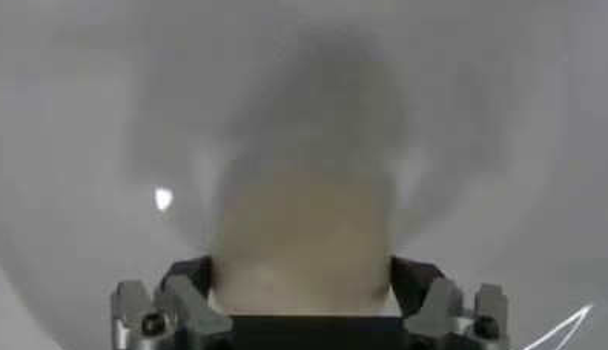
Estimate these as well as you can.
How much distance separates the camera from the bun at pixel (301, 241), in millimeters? 226 mm
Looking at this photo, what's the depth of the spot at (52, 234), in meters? 0.223 m
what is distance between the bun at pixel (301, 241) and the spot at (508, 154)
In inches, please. 4.4 in
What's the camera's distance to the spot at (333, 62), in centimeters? 23.2 cm
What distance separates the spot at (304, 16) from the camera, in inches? 8.9 in
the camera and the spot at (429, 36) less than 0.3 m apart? yes
